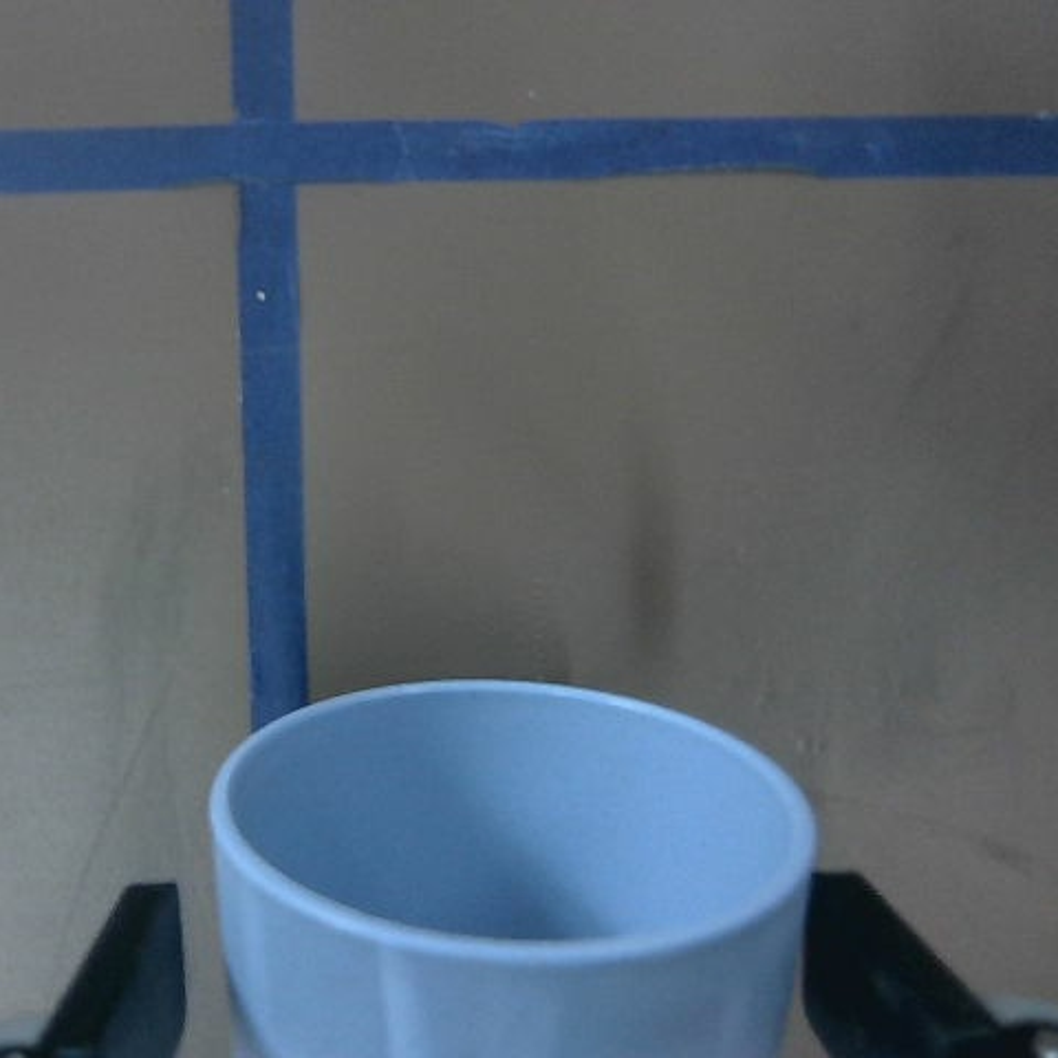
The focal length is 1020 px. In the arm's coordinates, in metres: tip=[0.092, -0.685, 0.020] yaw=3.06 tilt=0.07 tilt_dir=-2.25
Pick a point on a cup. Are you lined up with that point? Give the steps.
Cup: pixel (472, 869)
Spot straight below the gripper: (480, 880)
Offset right in the image ≈ -0.001 m
Offset up in the image ≈ 0.002 m
Image right, in the arm's axes = (cos(yaw), sin(yaw)) = (cos(3.06), sin(3.06)) = (-0.997, 0.082)
Image up, in the arm's axes = (-sin(yaw), cos(yaw)) = (-0.082, -0.997)
Move = offset right × image right + offset up × image up = -0.001 × (-0.997, 0.082) + 0.002 × (-0.082, -0.997) = (0.001, -0.002) m
Target = tip + move = (0.092, -0.685) + (0.001, -0.002) = (0.093, -0.687) m
Length of the move = √(0.001² + (-0.002)²) = 0.002 m
Lined up (within 0.02 m)? 0.002 < 0.02, so yes
